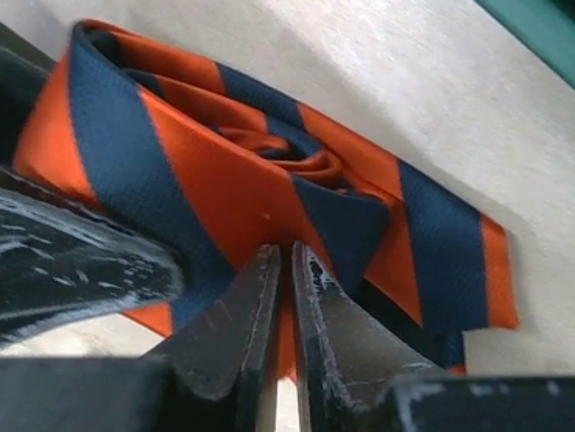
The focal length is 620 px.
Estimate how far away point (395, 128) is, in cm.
16.7
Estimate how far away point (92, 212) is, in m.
0.135
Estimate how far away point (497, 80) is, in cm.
15.5
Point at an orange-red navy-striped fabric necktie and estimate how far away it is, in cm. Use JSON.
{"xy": [145, 128], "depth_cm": 13.1}
